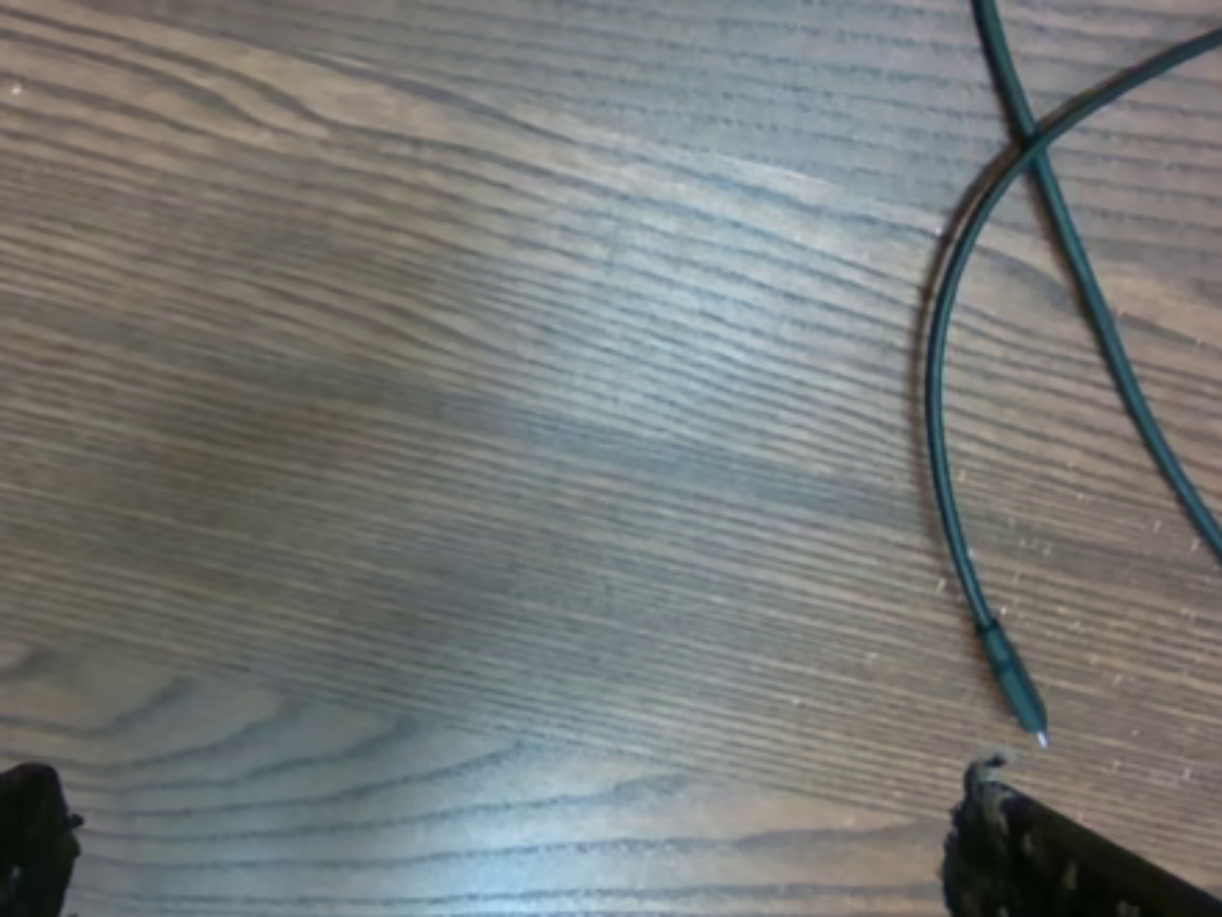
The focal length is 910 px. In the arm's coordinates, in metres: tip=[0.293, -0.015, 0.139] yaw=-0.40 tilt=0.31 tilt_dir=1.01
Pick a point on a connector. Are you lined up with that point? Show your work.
Connector: pixel (1009, 668)
Going straight down, the gripper lands at: (488, 543)
Gap right in the image ≈ 0.144 m
Gap up in the image ≈ -0.035 m
Image right, in the arm's axes = (cos(yaw), sin(yaw)) = (cos(-0.40), sin(-0.40)) = (0.921, -0.389)
Image up, in the arm's axes = (-sin(yaw), cos(yaw)) = (0.389, 0.921)
Move = gap right × image right + gap up × image up = 0.144 × (0.921, -0.389) + (-0.035) × (0.389, 0.921) = (0.119, -0.088) m
New position = tip + move = (0.293, -0.015) + (0.119, -0.088) = (0.412, -0.103) m
Distance to move = √(0.119² + (-0.088)²) = 0.148 m
Lined up (within 0.02 m)? 0.148 ≥ 0.02, so no
